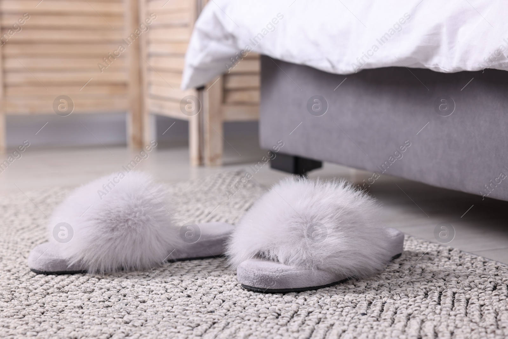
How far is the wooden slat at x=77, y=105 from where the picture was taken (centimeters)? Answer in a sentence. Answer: Relative to the camera, the wooden slat at x=77, y=105 sits at a depth of 214.3 cm.
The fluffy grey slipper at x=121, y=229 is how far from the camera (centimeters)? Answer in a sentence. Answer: The fluffy grey slipper at x=121, y=229 is at a depth of 99.7 cm.
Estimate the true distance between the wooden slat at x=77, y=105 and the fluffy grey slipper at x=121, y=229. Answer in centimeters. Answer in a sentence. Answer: The real-world distance between the wooden slat at x=77, y=105 and the fluffy grey slipper at x=121, y=229 is approximately 120.7 cm.
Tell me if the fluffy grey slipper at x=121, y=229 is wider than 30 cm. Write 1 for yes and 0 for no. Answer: 0
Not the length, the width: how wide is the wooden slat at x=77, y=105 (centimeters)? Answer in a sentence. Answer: The breadth of the wooden slat at x=77, y=105 is about 3.4 cm.
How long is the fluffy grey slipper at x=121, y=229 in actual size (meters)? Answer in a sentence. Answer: The length of the fluffy grey slipper at x=121, y=229 is about 0.246 m.
